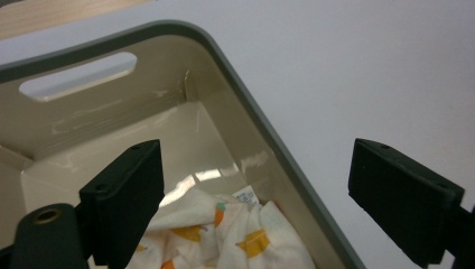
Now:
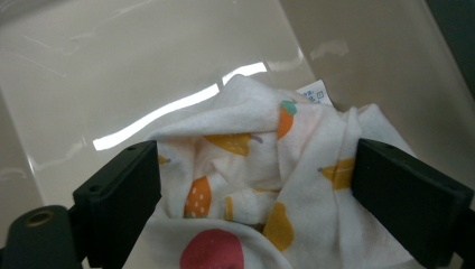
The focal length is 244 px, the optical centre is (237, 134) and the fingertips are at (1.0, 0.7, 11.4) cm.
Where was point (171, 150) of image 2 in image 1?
[148, 241]
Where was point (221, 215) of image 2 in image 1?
out of view
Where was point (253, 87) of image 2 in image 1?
[200, 195]
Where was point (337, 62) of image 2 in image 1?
[256, 171]
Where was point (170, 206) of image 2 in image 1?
out of view
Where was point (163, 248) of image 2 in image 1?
out of view
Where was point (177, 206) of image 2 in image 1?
out of view
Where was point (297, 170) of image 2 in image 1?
[223, 246]
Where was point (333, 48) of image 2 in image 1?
[250, 163]
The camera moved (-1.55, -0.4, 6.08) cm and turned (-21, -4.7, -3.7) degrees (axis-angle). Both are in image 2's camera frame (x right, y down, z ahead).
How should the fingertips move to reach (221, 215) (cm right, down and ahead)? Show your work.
In image 1: out of view, so can't triangulate
Estimated depth ≈ 10.1 cm
Right of the camera = (x - centre x) * depth / focal length = (221 - 237) * 10.1 / 244 = -0.7 cm
Down from the camera = (y - centre y) * depth / focal length = (215 - 134) * 10.1 / 244 = 3.4 cm
Offset = (right, down, depth) - fingertips = (-0.7, 3.4, 10.1) - (1.0, 0.7, 11.4) = (-1.7, 2.7, -1.3) cm
Between the fingers? no
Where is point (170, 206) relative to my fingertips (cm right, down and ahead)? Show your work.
In image 1: out of view, so can't triangulate
Estimated depth ≈ 10.3 cm
Right of the camera = (x - centre x) * depth / focal length = (170 - 237) * 10.3 / 244 = -2.8 cm
Down from the camera = (y - centre y) * depth / focal length = (206 - 134) * 10.3 / 244 = 3.0 cm
Offset = (right, down, depth) - fingertips = (-2.8, 3.0, 10.3) - (1.0, 0.7, 11.4) = (-3.8, 2.3, -1.1) cm
Between the fingers? no
